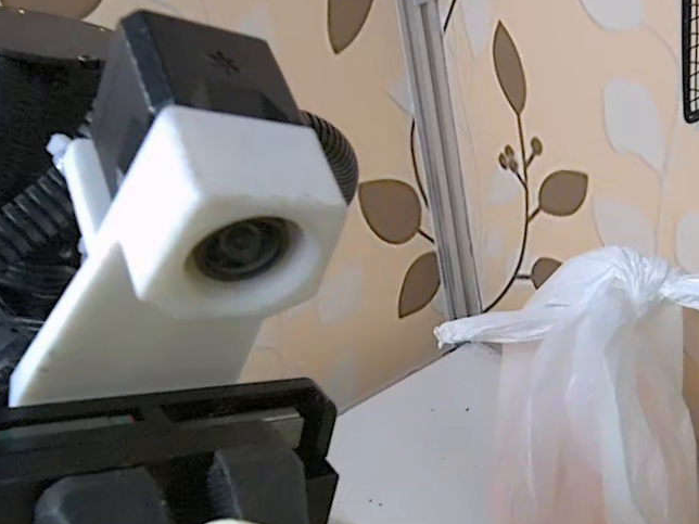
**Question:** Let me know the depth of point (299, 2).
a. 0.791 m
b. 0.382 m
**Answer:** a

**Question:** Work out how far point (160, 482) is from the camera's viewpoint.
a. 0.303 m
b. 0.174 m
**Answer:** b

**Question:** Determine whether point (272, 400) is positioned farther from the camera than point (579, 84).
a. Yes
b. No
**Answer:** b

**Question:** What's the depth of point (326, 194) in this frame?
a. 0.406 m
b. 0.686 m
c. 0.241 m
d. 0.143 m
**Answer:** d

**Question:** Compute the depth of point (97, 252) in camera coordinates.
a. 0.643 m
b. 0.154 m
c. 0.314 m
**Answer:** b

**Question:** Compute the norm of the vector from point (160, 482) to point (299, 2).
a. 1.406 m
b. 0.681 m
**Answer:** b

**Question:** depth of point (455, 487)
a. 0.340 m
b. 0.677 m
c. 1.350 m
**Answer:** b

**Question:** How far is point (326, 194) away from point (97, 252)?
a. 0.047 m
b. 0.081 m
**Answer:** a

